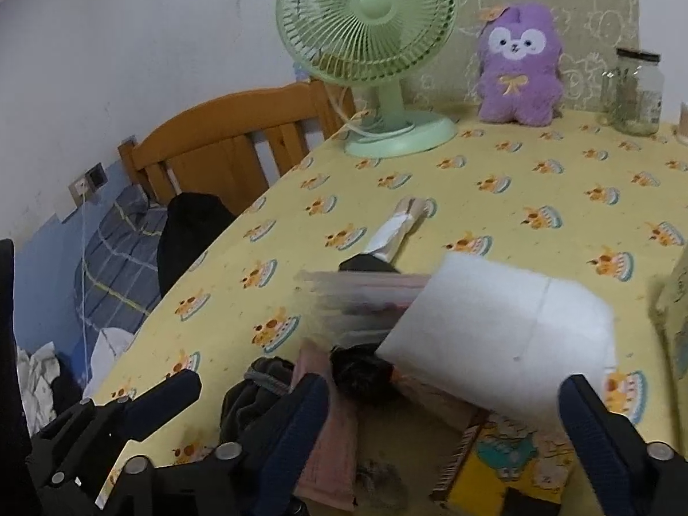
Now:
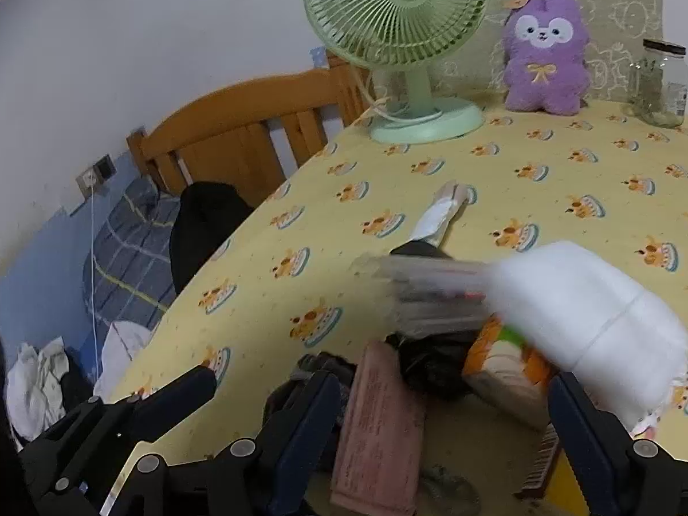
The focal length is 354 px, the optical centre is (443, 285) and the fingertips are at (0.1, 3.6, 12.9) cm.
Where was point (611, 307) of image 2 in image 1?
[523, 320]
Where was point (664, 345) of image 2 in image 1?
[573, 358]
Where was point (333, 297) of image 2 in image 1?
[292, 307]
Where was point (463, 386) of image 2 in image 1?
[392, 392]
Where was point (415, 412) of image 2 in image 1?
[349, 413]
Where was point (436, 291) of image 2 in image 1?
[368, 304]
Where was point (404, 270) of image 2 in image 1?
[340, 283]
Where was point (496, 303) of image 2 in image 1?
[413, 317]
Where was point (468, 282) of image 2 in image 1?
[399, 295]
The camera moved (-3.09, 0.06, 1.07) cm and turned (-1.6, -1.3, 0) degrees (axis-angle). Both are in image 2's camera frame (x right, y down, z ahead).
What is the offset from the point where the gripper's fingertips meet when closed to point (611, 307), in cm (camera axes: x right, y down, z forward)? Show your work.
In image 1: (523, 320)
Lens distortion: too large to triangulate
Depth: about 13.0 cm
Right of the camera: about 6.7 cm
Down from the camera: about 0.9 cm
Offset = (right, down, depth) - fingertips = (6.7, 0.9, 13.0) - (0.1, 3.6, 12.9) = (6.6, -2.7, 0.1) cm
Between the fingers? no
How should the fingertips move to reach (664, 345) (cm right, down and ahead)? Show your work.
In image 1: (573, 358)
Lens distortion: too large to triangulate
Depth: about 12.0 cm
Right of the camera: about 8.8 cm
Down from the camera: about 2.4 cm
Offset = (right, down, depth) - fingertips = (8.8, 2.4, 12.0) - (0.1, 3.6, 12.9) = (8.7, -1.2, -0.9) cm
Between the fingers? no
